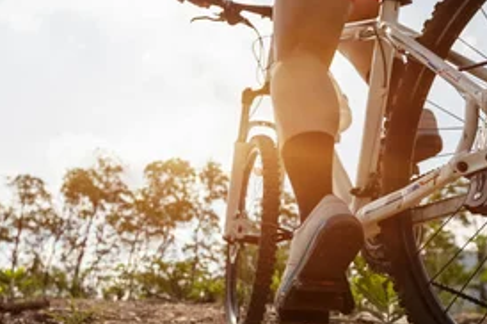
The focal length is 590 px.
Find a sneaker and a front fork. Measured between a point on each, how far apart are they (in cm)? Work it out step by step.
Sneaker: at (320, 264), depth ≈ 109.4 cm
Front fork: at (239, 164), depth ≈ 192.8 cm
Offset across the image ≈ 28.9 cm
Depth offset = 192.8 - 109.4 = 83.4 cm
Distance = sqrt(offset across the image^2 + depth offset^2) = sqrt(28.9^2 + 83.4^2) = 88.3 cm
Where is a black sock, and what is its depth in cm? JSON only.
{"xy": [310, 168], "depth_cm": 117.9}
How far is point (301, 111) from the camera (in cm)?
119.4
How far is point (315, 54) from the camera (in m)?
1.228
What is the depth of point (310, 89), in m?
1.202
